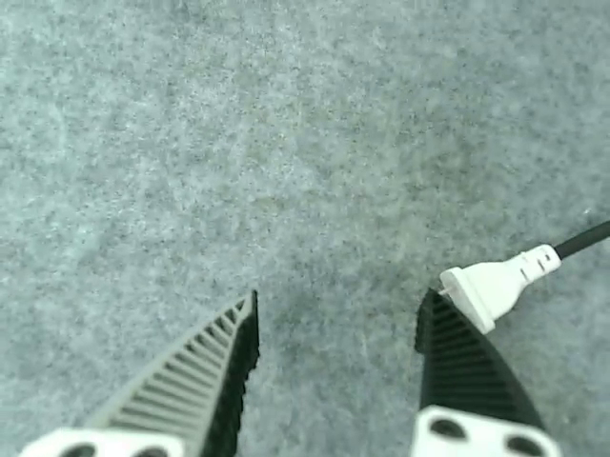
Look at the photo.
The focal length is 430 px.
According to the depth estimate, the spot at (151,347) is one hundred fifty-one millimetres from the camera.
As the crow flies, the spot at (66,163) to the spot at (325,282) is one hundred seven millimetres.
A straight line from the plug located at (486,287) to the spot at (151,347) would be one hundred seventeen millimetres long.
